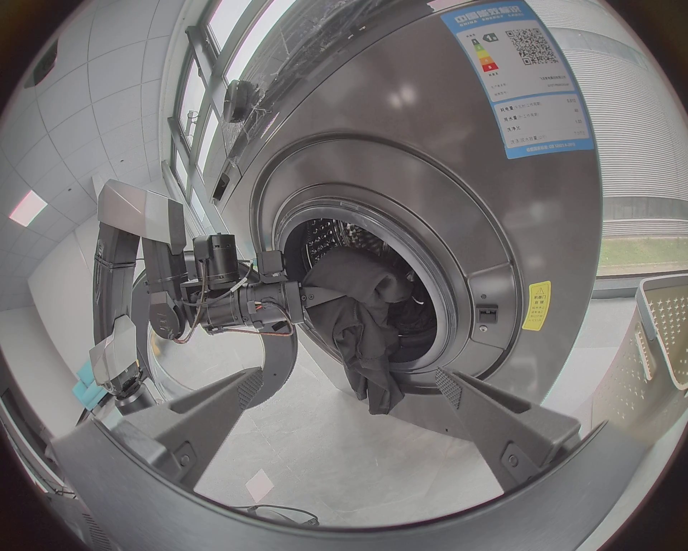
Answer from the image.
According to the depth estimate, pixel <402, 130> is 4.3 in from the camera.
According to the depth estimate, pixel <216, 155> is 10.1 in from the camera.
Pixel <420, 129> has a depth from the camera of 4.1 in.
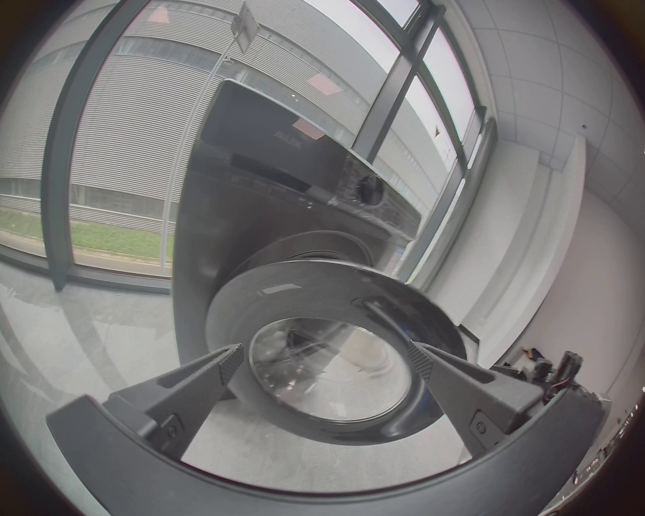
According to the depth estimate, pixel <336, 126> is 33.0 in from the camera.
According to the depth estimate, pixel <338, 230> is 13.3 in from the camera.
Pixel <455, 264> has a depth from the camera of 78.7 in.
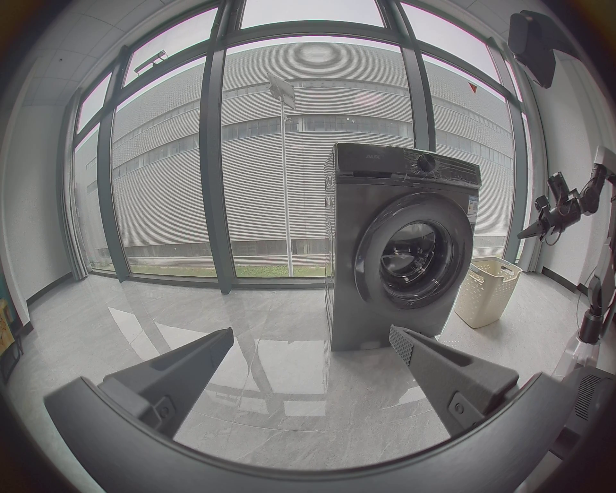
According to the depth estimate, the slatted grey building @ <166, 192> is 42.3 in from the camera.
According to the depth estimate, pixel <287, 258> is 48.6 in from the camera.
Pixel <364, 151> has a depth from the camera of 16.7 in.
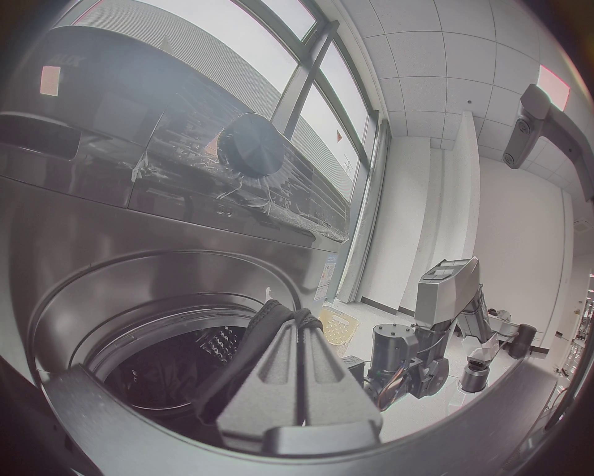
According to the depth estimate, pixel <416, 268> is 77.9 in from the camera.
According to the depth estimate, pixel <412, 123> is 70.6 in from the camera.
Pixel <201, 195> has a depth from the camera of 4.2 in.
